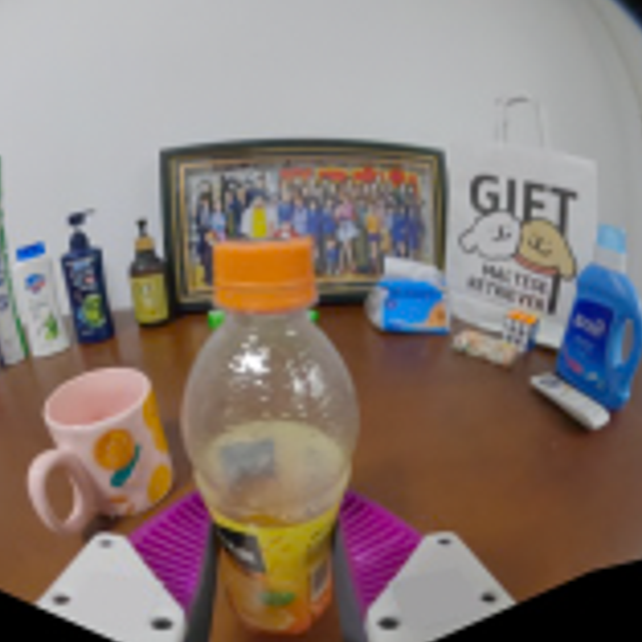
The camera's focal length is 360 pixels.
Next, the distance between the spot at (525, 443) and the brown round table at pixel (472, 447). Give it in cm. Format: JSON

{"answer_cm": 6.9}

Distance of the framed group photograph at pixel (304, 222) from the lens (cm)? Format: JSON

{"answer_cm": 72.0}

the depth at the tissue pack at pixel (415, 296) (cm)? Format: JSON

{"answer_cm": 61.6}

Depth to the brown round table at pixel (472, 447), please. Give it in cm. Format: JSON

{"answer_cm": 32.5}

I'm trying to figure out if the spot at (554, 468) or the pink mug at pixel (100, 443) is closer to the camera. Which? Format: JSON

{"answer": "pink mug at pixel (100, 443)"}

Given the white bag at pixel (521, 251) and the spot at (22, 525), return the one farther from the camera. Format: JSON

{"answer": "white bag at pixel (521, 251)"}

Along the viewing direction, how far away is the spot at (235, 218) (cm)? Format: JSON

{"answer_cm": 69.5}

